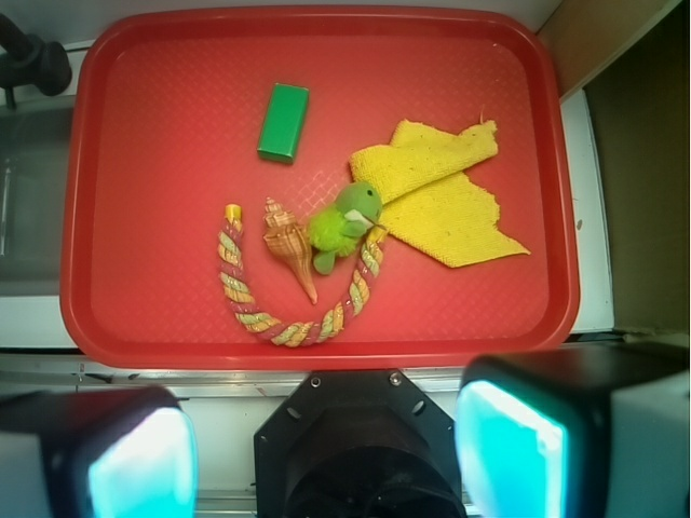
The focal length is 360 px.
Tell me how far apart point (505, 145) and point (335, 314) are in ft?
0.68

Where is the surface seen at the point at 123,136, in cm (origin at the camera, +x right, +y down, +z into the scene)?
(-17.7, -11.1, 29.8)

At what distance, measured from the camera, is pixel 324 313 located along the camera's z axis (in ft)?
0.94

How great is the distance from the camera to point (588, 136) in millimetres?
319

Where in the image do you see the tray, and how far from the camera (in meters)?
(152, 194), 0.293 meters

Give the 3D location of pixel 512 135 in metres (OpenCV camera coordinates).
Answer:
(0.162, -0.113, 0.304)

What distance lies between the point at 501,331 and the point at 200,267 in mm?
253

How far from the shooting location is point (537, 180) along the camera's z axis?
30.3cm

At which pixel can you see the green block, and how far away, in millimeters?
(283,121), 292 millimeters

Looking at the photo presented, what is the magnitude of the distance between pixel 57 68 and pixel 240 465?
0.39 m

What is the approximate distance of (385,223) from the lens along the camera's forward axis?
28.4 centimetres

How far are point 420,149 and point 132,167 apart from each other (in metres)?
0.24

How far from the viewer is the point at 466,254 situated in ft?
0.95

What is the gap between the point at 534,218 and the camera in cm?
30.0

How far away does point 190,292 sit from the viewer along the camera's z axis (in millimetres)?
288

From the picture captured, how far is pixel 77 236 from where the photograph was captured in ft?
0.92
